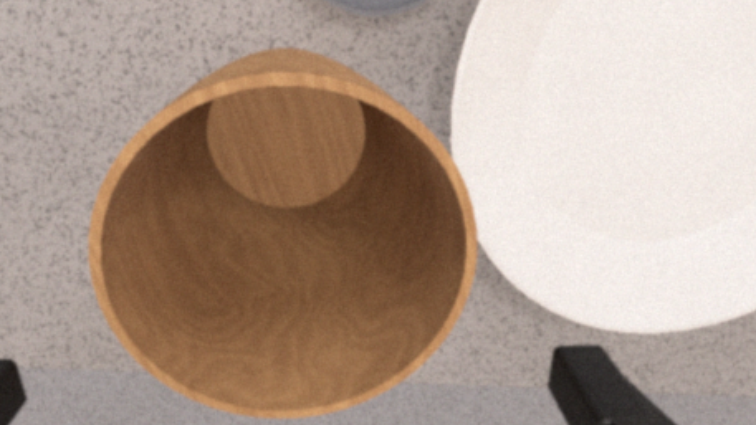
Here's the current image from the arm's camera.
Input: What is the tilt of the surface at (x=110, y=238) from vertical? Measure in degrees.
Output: 1 deg
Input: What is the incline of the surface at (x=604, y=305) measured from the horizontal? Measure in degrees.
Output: 34 deg
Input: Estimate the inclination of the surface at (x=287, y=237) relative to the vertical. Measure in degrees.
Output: 5 deg
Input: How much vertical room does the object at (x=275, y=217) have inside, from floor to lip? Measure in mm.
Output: 125 mm
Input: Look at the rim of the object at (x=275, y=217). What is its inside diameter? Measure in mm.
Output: 87 mm
